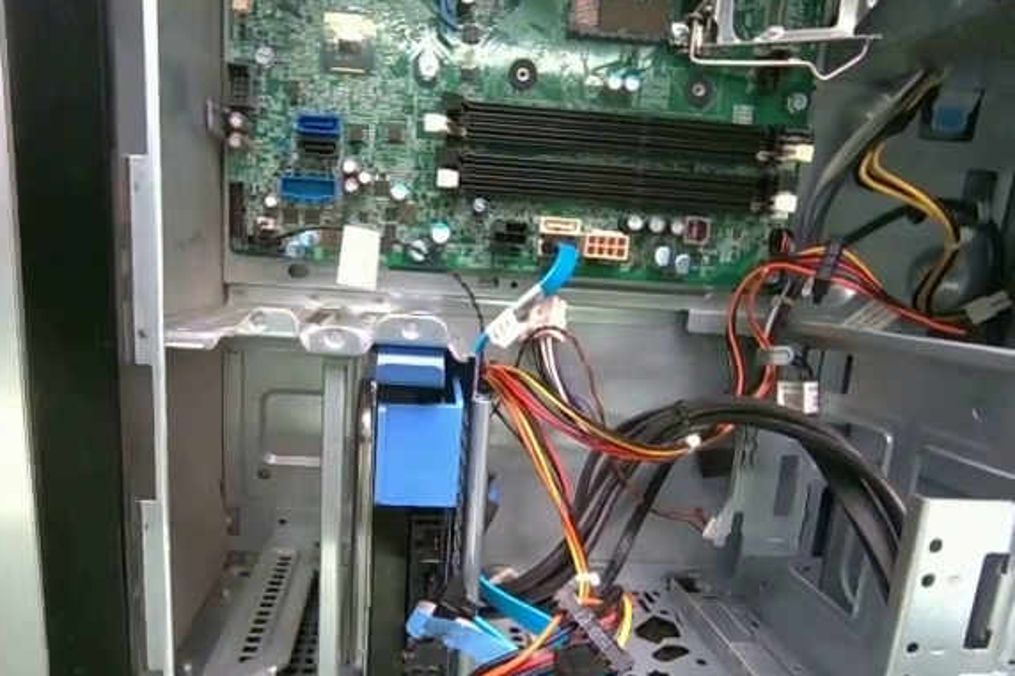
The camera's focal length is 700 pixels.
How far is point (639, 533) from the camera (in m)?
0.360
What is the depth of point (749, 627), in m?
0.325
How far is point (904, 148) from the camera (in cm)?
32.1
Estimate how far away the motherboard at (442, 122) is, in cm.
29.3
